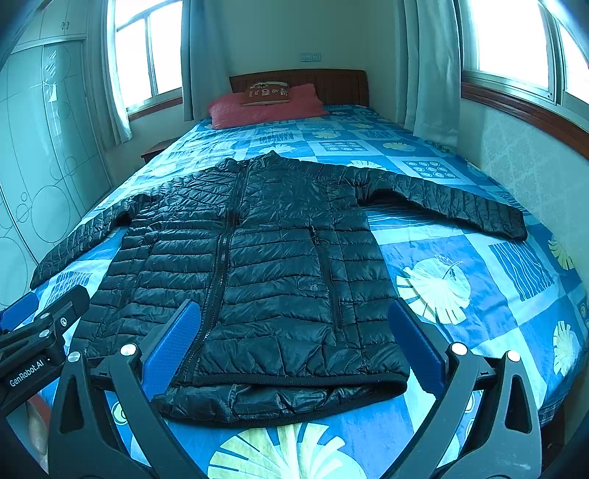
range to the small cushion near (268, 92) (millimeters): 1334
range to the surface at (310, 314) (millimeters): 250
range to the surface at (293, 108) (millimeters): 1352
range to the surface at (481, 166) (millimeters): 593
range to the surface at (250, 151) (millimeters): 834
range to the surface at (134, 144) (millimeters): 1730
